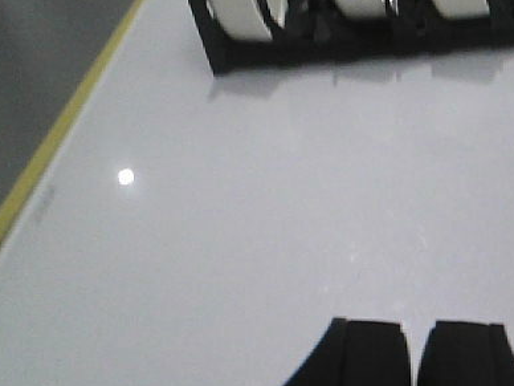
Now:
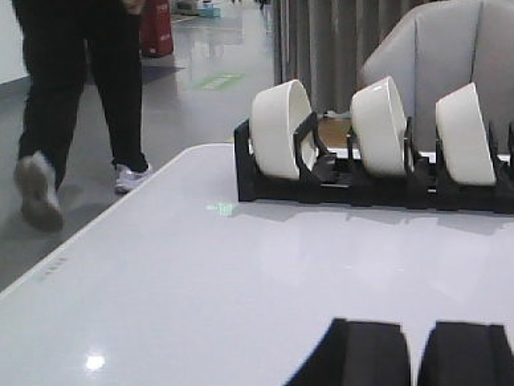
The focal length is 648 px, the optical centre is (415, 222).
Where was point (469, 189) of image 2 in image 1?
[462, 24]
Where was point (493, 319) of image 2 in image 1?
[498, 202]
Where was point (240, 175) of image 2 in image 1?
[207, 46]
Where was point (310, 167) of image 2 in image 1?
[282, 22]
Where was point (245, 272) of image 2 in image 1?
[236, 177]
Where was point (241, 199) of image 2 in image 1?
[217, 73]
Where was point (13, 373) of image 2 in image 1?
[34, 343]
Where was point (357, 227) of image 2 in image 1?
[344, 94]
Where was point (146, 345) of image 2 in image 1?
[153, 290]
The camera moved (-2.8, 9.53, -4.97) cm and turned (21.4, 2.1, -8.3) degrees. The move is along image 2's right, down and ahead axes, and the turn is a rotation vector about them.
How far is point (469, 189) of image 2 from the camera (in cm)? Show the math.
Match in image 1: (462, 24)
Lens distortion: small
With the camera's turn undone = (462, 24) rotated by (-21.4, -2.1, 8.3) degrees = (446, 278)
Shift in y = 278 - 189 = 89 px
Pixels from centre = 278 - 222 = 56 px
Depth = (focal length · move down - pixels from centre · move ahead) / shift = (648 · 9.53 - 56 · (-4.97)) / 89 = (6175.44 - (-278.32)) / 89 = 6453.76 / 89 = 72.5 cm
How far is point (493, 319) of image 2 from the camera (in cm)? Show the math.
Match in image 1: (498, 202)
Lens distortion: small
With the camera's turn undone = (498, 202) rotated by (-21.4, -2.1, 8.3) degrees = (462, 463)
Shift in y = 463 - 319 = 144 px
Pixels from centre = 463 - 222 = 241 px
Depth = (focal length · move down - pixels from centre · move ahead) / shift = (648 · 9.53 - 241 · (-4.97)) / 144 = (6175.44 - (-1197.77)) / 144 = 7373.21 / 144 = 51.2 cm
